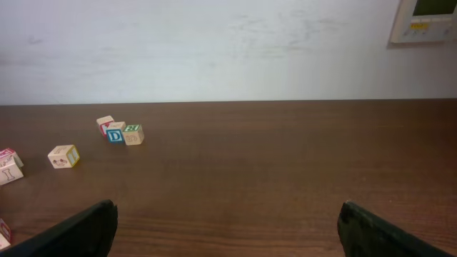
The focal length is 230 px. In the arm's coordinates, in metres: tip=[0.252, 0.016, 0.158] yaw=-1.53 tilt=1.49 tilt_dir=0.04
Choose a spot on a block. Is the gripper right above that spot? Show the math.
Block: at (64, 154)
Going straight down, the gripper lands: below the image
Gap right in the image ≈ -0.283 m
Gap up in the image ≈ 0.250 m
Image right, in the arm's axes = (cos(yaw), sin(yaw)) = (cos(-1.53), sin(-1.53)) = (0.041, -0.999)
Image up, in the arm's axes = (-sin(yaw), cos(yaw)) = (0.999, 0.041)
Move = gap right · image right + gap up · image up = -0.283 · (0.041, -0.999) + 0.250 · (0.999, 0.041) = (0.238, 0.293) m
Target = tip + move = (0.252, 0.016) + (0.238, 0.293) = (0.490, 0.309) m
Length of the move = √(0.238² + 0.293²) = 0.377 m
Lined up (within 0.02 m)? 0.377 ≥ 0.02, so no
